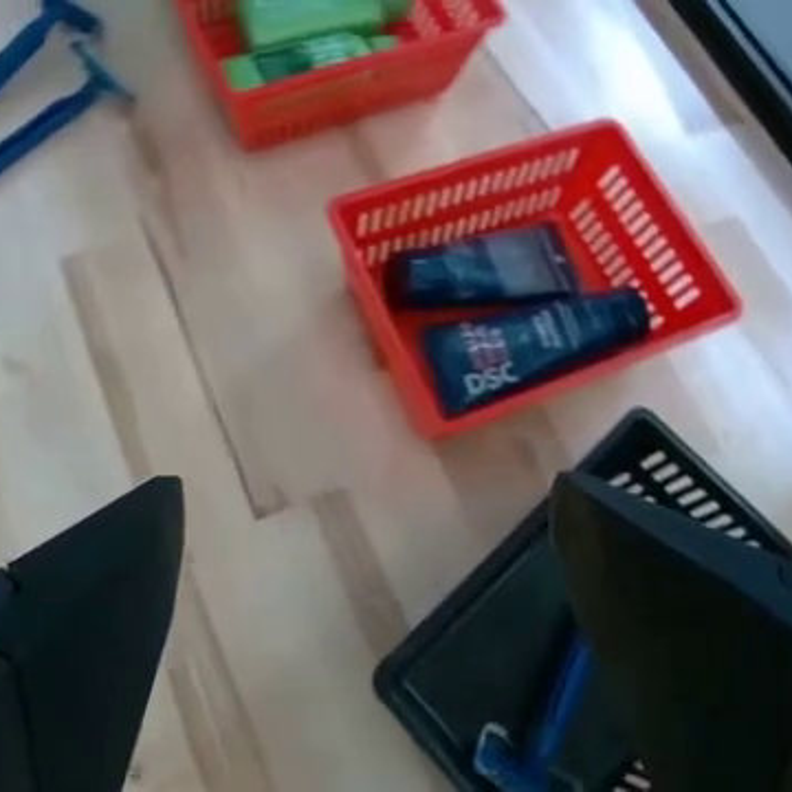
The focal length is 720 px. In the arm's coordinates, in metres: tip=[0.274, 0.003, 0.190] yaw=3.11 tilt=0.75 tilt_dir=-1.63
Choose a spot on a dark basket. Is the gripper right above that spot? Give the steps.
Dark basket: pixel (463, 678)
Where the gripper would land: (328, 625)
Error right in the picture ≈ 0.055 m
Error up in the picture ≈ -0.020 m
Picture right, in the arm's axes = (cos(yaw), sin(yaw)) = (cos(3.11), sin(3.11)) = (-1.000, 0.032)
Picture up, in the arm's axes = (-sin(yaw), cos(yaw)) = (-0.032, -1.000)
Move = error right × picture right + error up × picture up = 0.055 × (-1.000, 0.032) + (-0.020) × (-0.032, -1.000) = (-0.054, 0.022) m
Target = tip + move = (0.274, 0.003) + (-0.054, 0.022) = (0.220, 0.025) m
Distance to move = √((-0.054)² + 0.022²) = 0.058 m
Lined up (within 0.02 m)? 0.058 ≥ 0.02, so no
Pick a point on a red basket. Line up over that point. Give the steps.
Red basket: pixel (575, 179)
Where the gripper would land: (328, 625)
Error right in the picture ≈ 0.122 m
Error up in the picture ≈ 0.211 m
Picture right, in the arm's axes = (cos(yaw), sin(yaw)) = (cos(3.11), sin(3.11)) = (-1.000, 0.032)
Picture up, in the arm's axes = (-sin(yaw), cos(yaw)) = (-0.032, -1.000)
Move = error right × picture right + error up × picture up = 0.122 × (-1.000, 0.032) + 0.211 × (-0.032, -1.000) = (-0.129, -0.207) m
Target = tip + move = (0.274, 0.003) + (-0.129, -0.207) = (0.145, -0.204) m
Distance to move = √((-0.129)² + (-0.207)²) = 0.244 m
Lined up before moving (within 0.02 m)? 0.244 ≥ 0.02, so no
